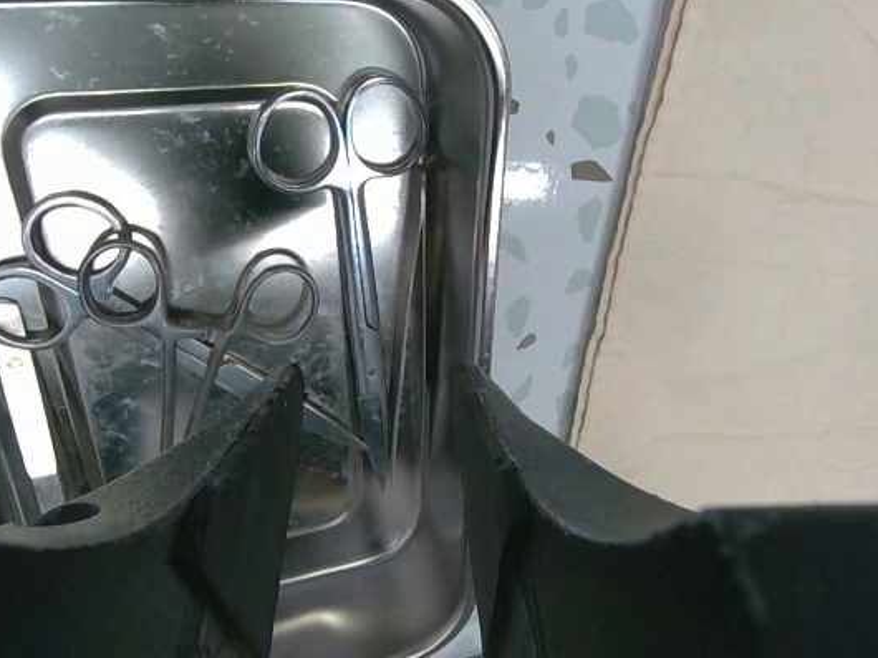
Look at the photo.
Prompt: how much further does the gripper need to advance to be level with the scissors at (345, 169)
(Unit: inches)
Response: 2.9 inches

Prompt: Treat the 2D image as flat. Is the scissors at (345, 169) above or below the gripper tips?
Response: above

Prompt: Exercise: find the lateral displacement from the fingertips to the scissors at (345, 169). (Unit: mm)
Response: left 13 millimetres

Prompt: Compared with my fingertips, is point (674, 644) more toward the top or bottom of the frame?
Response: bottom

